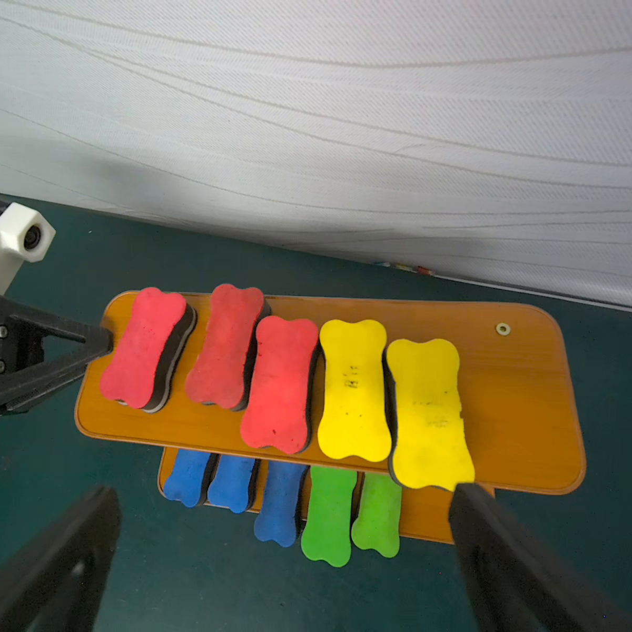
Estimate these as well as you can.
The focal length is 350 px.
**To center the gripper on the yellow eraser at (x=354, y=433), go left or right?**
right

**By how much should the gripper move forward to bring its tips level with the yellow eraser at (x=354, y=433)? No need to be exact.**
approx. 7 centimeters

**Does the ray from the fingers go within 2 centimeters of the red eraser at (x=273, y=424)?**
no

**Along the gripper's forward direction, how far do the fingertips have left to the red eraser at (x=273, y=424)? No need to be exact.**
approx. 8 centimeters

